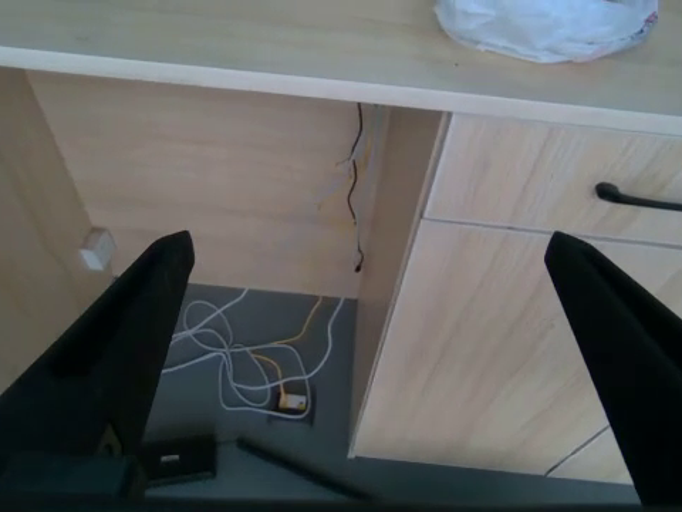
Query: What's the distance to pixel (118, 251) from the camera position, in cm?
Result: Roughly 129.1 cm.
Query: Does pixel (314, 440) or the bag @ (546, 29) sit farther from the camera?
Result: I'd go with pixel (314, 440).
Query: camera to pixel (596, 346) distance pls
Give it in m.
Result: 0.106 m from the camera.
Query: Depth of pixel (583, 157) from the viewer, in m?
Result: Maybe 0.429 m.
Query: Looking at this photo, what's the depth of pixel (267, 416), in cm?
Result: I'd estimate 117.2 cm.
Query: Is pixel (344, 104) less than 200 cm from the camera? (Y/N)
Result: Y
